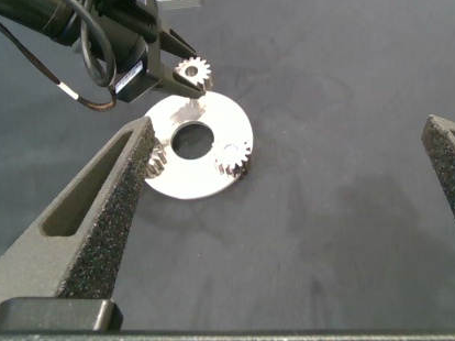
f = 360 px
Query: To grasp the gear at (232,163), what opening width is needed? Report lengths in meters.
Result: 0.037 meters
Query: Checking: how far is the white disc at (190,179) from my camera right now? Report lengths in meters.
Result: 0.391 meters
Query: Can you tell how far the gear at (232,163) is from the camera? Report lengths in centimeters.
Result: 38.0 centimeters
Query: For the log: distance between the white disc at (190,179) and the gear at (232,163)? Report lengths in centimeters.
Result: 5.1 centimeters
